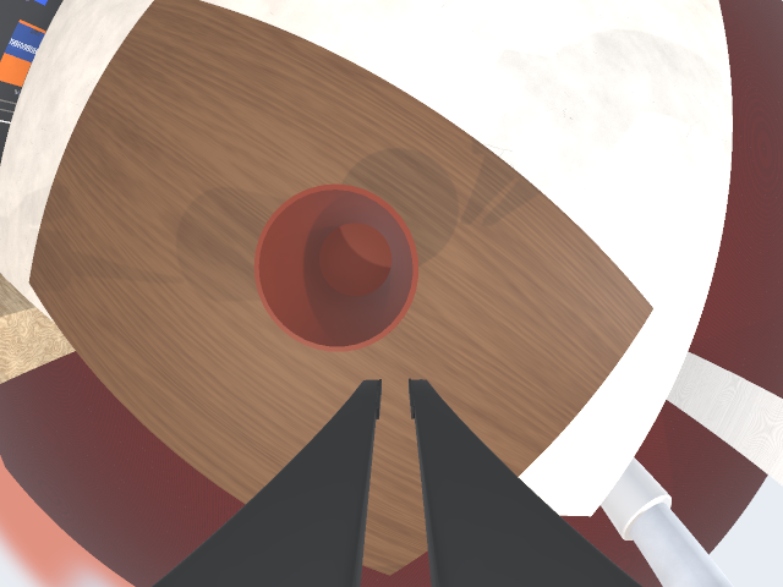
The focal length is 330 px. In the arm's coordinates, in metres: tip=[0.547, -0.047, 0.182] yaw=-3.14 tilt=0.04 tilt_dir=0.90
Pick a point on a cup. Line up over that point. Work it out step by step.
Cup: at (335, 268)
Where the gripper would land: (399, 305)
Offset right in the picture ~ -0.049 m
Offset up in the picture ~ 0.030 m
Picture right, in the arm's axes = (cos(yaw), sin(yaw)) = (cos(-3.14), sin(-3.14)) = (-1.000, -0.002)
Picture up, in the arm's axes = (-sin(yaw), cos(yaw)) = (0.002, -1.000)
Move = offset right * picture right + offset up * picture up = -0.049 * (-1.000, -0.002) + 0.030 * (0.002, -1.000) = (0.049, -0.030) m
Goal = tip + move = (0.547, -0.047) + (0.049, -0.030) = (0.596, -0.077) m
Distance to move = sqrt(0.049**2 + (-0.030)**2) = 0.057 m
Lined up before moving (within 0.02 m)? 0.057 >= 0.02, so no
